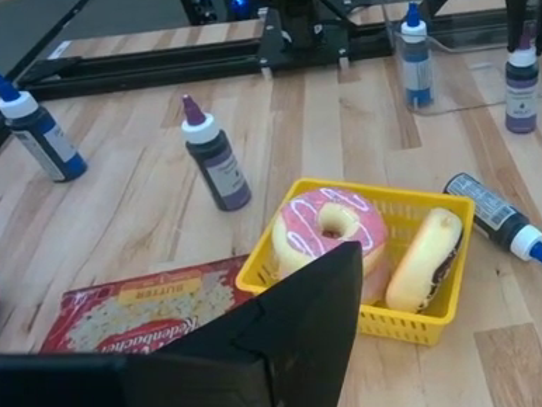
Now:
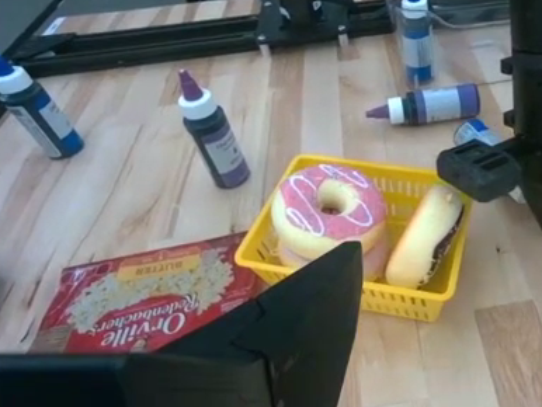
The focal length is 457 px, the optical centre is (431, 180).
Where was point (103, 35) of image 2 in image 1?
[108, 59]
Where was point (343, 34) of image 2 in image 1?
[344, 57]
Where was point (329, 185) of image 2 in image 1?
[330, 209]
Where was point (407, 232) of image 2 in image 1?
[408, 255]
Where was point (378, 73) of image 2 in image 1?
[378, 96]
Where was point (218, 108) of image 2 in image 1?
[220, 132]
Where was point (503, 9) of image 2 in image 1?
[500, 29]
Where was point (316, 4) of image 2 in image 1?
[317, 28]
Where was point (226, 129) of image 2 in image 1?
[228, 153]
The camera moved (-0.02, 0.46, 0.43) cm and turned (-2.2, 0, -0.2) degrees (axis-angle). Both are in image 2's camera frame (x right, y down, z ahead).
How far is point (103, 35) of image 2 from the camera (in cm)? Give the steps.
Match in image 1: (108, 59)
Lens distortion: small
Without the rotation = (108, 59) rotated by (2.2, 0, 0.2) degrees = (105, 39)
Disparity in y = 39 - 35 = 4 px, too small to triangulate
Estimated depth ~ 65.3 cm
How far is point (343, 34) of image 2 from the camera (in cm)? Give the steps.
Match in image 1: (344, 57)
Lens distortion: small
Without the rotation = (344, 57) rotated by (2.2, 0, 0.2) degrees = (343, 38)
Disparity in y = 38 - 34 = 4 px, too small to triangulate
Estimated depth ~ 62.5 cm
